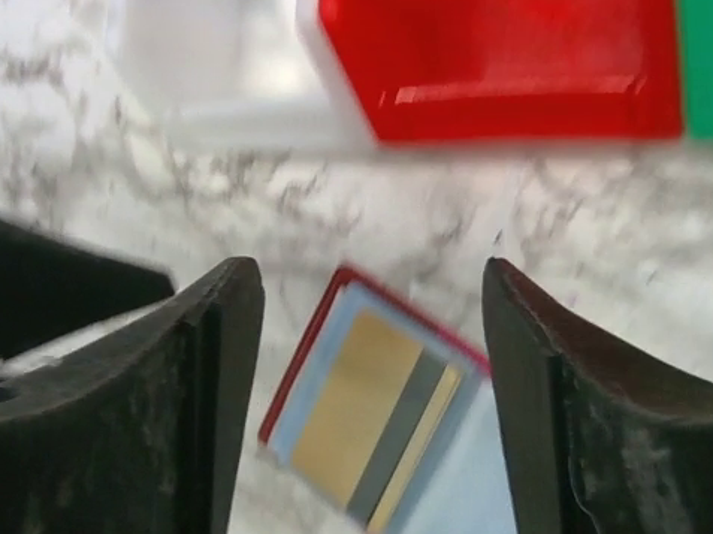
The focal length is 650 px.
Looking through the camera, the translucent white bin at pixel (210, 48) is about 34.0 centimetres away.
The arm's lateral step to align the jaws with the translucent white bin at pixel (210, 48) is 9.0 centimetres to the left.
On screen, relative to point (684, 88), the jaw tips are lower.
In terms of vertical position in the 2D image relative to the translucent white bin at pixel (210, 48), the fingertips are further down.
